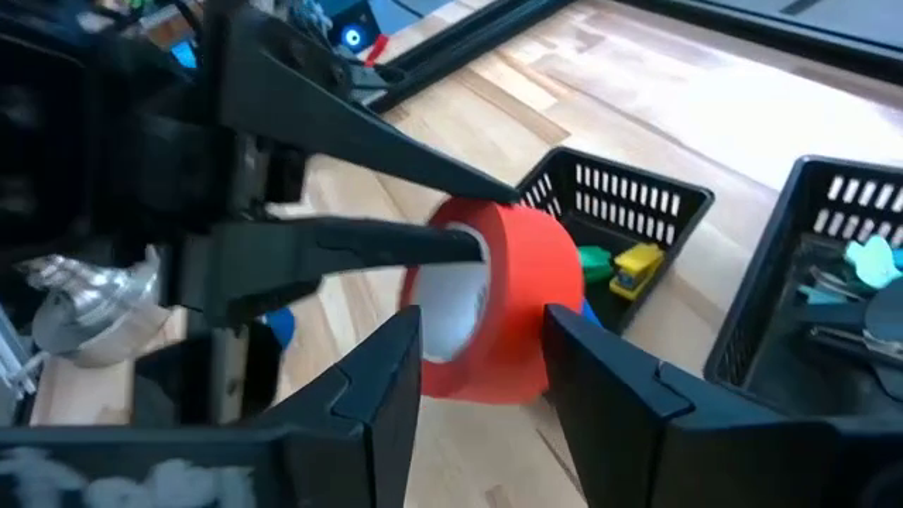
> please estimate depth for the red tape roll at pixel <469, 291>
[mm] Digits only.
139
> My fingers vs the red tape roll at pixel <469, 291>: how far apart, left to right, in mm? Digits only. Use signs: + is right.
-5
